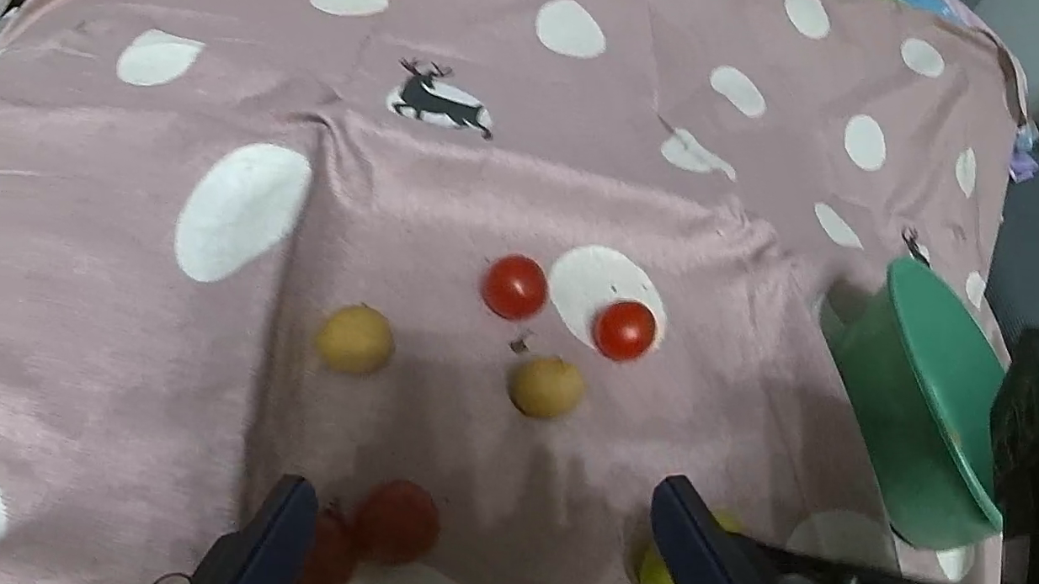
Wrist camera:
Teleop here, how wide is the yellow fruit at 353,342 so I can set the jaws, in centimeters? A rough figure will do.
~3 cm
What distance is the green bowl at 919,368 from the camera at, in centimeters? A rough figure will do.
~19 cm
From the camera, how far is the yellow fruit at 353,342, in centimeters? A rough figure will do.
~18 cm
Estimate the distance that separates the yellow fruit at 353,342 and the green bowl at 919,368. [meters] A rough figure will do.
~0.26 m
